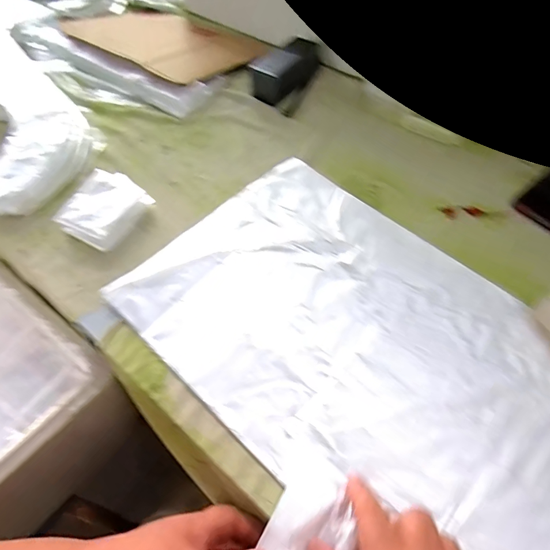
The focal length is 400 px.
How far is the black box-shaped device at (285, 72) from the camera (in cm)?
65.2
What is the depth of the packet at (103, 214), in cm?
48.8
